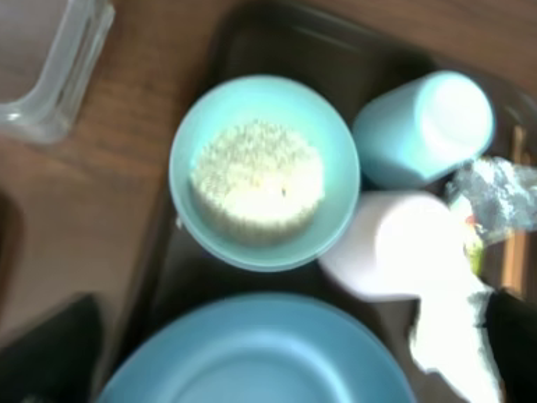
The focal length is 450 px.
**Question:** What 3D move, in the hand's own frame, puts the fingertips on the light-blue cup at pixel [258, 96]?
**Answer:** Left 2.4 cm; down 2.7 cm; forward 21.6 cm.

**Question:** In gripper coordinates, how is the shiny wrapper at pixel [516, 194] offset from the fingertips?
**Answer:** Right 17.0 cm; down 10.8 cm; forward 22.6 cm.

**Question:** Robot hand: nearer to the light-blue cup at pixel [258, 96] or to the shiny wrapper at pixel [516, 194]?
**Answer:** The light-blue cup.

